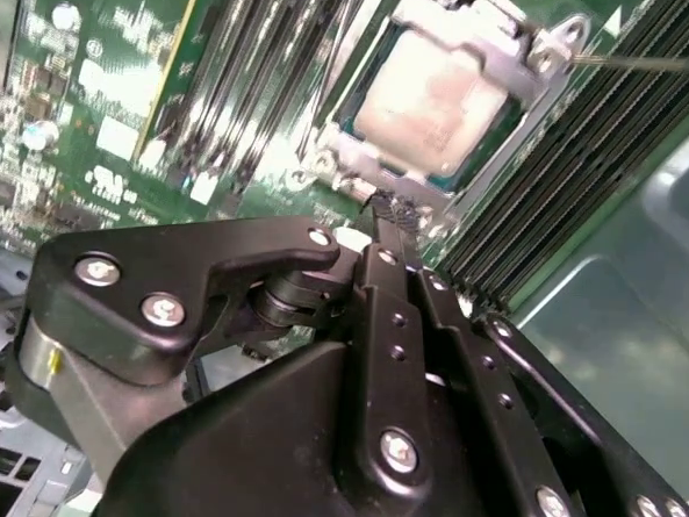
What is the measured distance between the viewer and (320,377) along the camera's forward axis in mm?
79

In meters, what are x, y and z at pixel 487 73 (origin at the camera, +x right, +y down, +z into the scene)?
(0.048, -0.062, 0.154)

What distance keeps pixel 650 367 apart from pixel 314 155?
0.443 ft

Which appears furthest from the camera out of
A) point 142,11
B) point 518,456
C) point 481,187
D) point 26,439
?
point 26,439

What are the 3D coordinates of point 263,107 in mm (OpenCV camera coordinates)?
(-29, -54, 166)

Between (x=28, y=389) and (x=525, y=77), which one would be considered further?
(x=525, y=77)

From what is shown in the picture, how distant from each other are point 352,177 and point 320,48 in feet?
0.153

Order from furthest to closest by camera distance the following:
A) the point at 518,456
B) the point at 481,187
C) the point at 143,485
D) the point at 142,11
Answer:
the point at 481,187 → the point at 142,11 → the point at 518,456 → the point at 143,485

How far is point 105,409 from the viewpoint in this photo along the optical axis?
0.210 feet

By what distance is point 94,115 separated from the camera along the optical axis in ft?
0.559

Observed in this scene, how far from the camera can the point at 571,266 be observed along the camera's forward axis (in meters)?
0.198

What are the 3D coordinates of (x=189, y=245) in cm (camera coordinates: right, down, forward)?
(-2.9, -0.2, 8.7)

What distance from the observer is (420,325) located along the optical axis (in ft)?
0.316

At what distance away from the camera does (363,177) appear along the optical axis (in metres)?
0.176

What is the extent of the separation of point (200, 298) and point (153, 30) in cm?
12.2

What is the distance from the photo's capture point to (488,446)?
2.92 inches

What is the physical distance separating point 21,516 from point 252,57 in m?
0.202

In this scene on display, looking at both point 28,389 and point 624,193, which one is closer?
point 28,389

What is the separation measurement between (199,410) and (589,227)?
0.180 m

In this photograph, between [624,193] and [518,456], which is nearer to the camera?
[518,456]

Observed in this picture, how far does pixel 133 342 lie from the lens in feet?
0.213

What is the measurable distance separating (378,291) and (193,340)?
0.043 metres

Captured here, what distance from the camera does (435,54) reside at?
0.497ft
